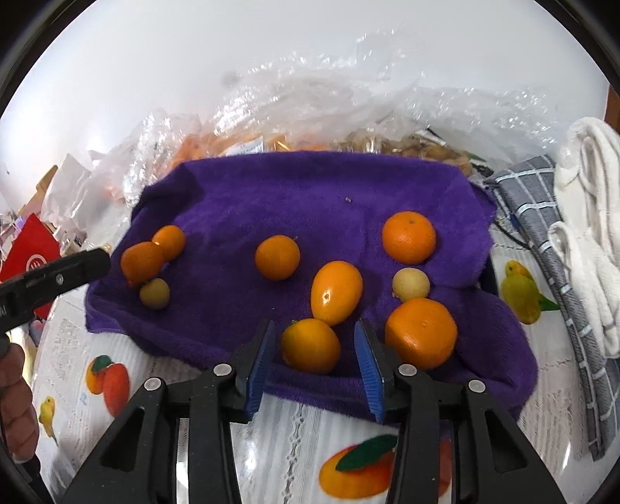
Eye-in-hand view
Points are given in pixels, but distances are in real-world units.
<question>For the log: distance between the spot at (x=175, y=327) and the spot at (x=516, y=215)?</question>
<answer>My estimate is 32.1 cm.</answer>
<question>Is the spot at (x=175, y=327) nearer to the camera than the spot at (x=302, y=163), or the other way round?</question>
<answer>The spot at (x=175, y=327), I think.</answer>
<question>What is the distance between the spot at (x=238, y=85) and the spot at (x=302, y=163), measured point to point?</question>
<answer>~16.5 cm</answer>
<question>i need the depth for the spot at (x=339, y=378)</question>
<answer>Close to 10.4 cm.</answer>
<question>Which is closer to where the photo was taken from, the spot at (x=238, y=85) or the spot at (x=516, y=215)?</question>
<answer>Going with the spot at (x=516, y=215).</answer>
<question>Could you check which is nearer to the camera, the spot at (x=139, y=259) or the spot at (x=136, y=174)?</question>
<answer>The spot at (x=139, y=259), I think.</answer>
